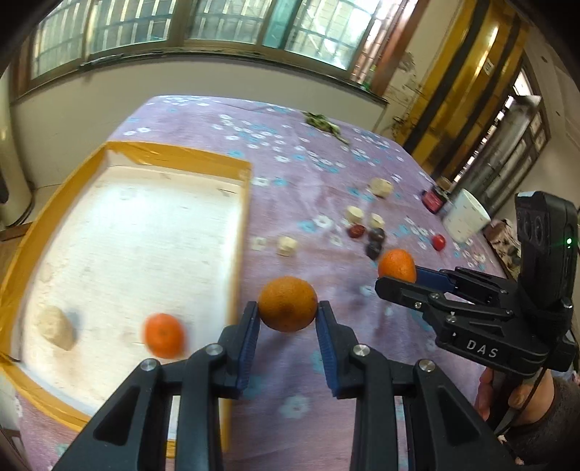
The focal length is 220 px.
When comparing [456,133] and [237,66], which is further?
[456,133]

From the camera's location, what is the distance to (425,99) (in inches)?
42.34

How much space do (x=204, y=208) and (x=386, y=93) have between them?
152.2cm

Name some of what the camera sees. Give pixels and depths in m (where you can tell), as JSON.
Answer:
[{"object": "tangerine", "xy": [164, 335], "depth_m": 0.133}, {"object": "pale chunk", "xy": [58, 328]}, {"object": "white cup", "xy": [465, 216], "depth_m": 0.373}]

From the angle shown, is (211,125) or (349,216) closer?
(349,216)

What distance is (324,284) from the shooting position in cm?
24.0

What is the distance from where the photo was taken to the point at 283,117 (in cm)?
53.3

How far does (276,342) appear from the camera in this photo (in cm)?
18.5

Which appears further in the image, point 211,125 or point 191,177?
point 211,125

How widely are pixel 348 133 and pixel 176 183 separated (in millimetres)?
562

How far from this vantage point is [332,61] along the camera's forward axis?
102.8 cm

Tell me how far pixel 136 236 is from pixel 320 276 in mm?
208

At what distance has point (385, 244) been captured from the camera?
0.31 metres

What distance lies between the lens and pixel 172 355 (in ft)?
0.44

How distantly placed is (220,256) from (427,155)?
1.54m

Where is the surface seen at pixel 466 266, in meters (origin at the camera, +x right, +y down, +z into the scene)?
(0.398, 0.037, 0.373)

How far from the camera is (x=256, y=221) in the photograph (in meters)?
0.27

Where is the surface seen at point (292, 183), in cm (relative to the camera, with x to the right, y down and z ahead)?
(0.9, -10.2, 33.6)
